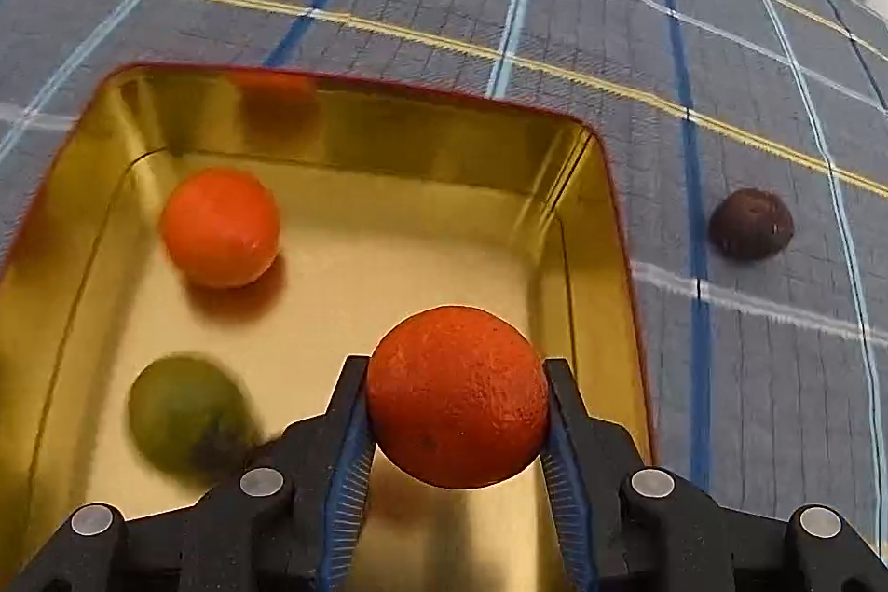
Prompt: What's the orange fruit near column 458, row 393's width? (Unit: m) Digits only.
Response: 0.034

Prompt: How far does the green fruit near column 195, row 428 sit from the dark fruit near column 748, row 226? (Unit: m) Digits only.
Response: 0.222

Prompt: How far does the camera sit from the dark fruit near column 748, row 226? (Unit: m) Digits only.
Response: 0.225

